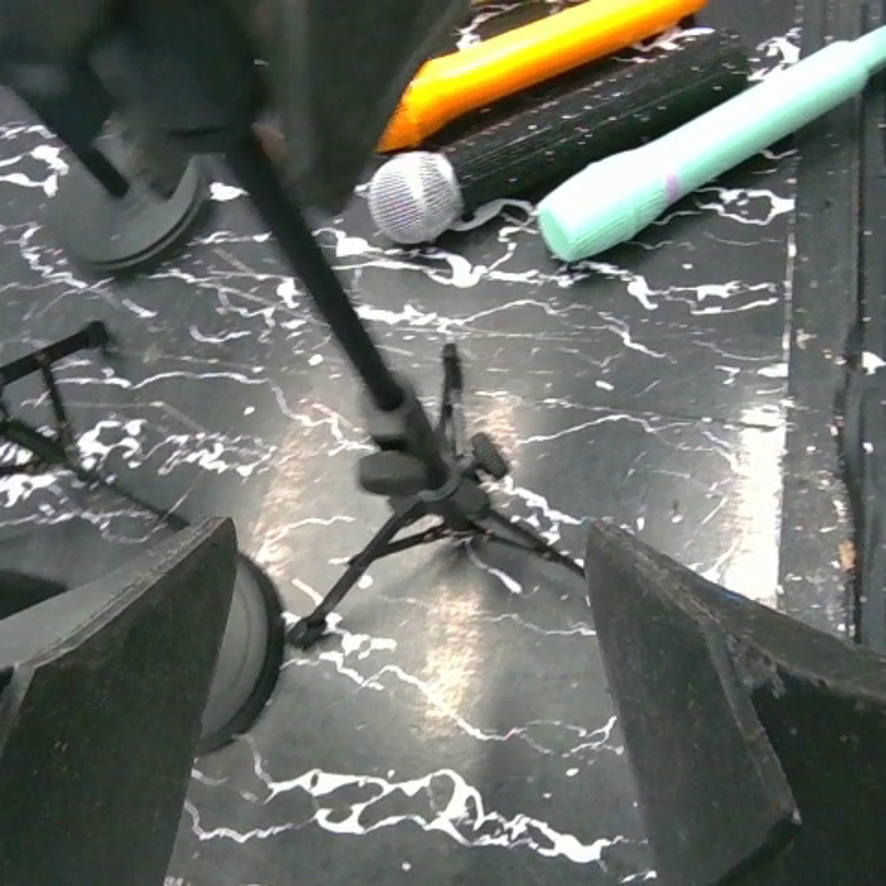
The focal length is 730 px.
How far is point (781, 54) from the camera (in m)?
0.444
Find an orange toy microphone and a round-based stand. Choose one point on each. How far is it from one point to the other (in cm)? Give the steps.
Orange toy microphone: pixel (532, 54), depth ≈ 44.5 cm
Round-based stand: pixel (250, 663), depth ≈ 35.4 cm
Gap across the image ≈ 38.2 cm
Depth gap = 44.5 - 35.4 = 9.1 cm
Straight-line distance = √(gap across the image² + depth gap²) = √(38.2² + 9.1²) = 39.3 cm
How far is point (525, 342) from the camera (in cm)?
40.7
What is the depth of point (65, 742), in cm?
7.6
